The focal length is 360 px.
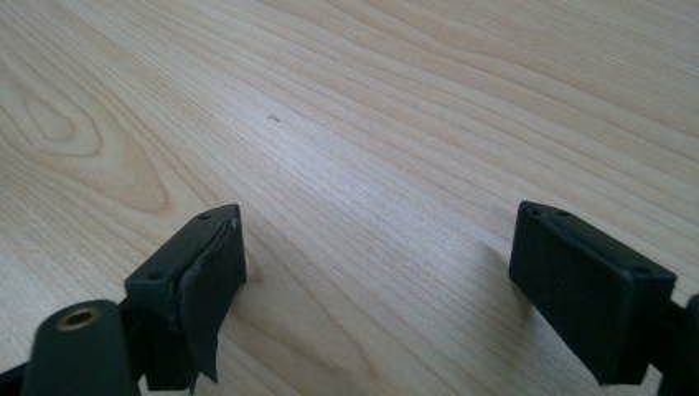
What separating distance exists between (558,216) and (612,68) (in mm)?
110

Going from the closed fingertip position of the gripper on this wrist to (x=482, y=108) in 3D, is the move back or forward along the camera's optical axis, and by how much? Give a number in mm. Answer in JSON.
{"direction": "forward", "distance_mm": 23}

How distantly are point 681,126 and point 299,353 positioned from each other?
0.157m

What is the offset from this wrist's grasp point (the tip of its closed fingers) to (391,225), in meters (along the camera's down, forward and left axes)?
(0.002, 0.000, -0.004)

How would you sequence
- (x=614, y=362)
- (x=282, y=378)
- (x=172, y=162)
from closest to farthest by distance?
(x=614, y=362) < (x=282, y=378) < (x=172, y=162)

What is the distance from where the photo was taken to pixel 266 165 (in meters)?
0.122

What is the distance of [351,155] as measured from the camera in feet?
0.409

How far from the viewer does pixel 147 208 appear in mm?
114

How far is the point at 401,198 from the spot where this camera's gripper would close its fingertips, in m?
0.011

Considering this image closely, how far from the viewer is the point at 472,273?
0.105 m

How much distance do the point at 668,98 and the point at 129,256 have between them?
201 mm

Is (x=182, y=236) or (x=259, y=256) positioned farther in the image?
(x=259, y=256)

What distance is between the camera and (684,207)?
0.381ft

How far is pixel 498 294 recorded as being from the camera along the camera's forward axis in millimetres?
102

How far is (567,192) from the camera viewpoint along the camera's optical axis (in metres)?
0.119

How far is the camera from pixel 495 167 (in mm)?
123

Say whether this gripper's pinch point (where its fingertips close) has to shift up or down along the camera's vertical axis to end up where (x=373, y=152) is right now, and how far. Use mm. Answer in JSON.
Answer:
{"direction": "up", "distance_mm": 22}

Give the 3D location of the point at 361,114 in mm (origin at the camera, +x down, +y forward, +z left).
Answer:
(-31, 134, -5)

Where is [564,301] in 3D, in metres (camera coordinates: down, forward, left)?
(0.021, 0.072, -0.043)

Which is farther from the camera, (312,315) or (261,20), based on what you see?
(261,20)

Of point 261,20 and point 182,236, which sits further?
point 261,20

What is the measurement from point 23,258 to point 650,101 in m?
0.223

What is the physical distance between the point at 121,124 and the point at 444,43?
13.3 cm

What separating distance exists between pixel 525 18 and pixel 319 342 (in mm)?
163

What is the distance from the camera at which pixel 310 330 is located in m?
0.097

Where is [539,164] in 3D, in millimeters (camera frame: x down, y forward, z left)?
(-12, 124, -66)

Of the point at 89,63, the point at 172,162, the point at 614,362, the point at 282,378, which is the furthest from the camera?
the point at 89,63
